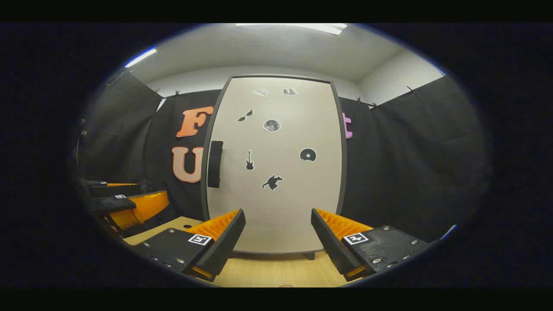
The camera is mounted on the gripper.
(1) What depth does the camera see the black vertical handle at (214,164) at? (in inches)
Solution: around 12.7 in
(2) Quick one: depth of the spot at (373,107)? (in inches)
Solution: around 40.9 in
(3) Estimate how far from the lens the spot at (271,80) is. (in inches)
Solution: around 15.9 in
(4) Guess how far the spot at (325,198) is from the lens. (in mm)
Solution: around 339 mm
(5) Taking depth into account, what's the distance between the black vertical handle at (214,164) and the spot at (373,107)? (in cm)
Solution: around 144.7 cm
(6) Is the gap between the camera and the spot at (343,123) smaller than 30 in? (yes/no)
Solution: yes
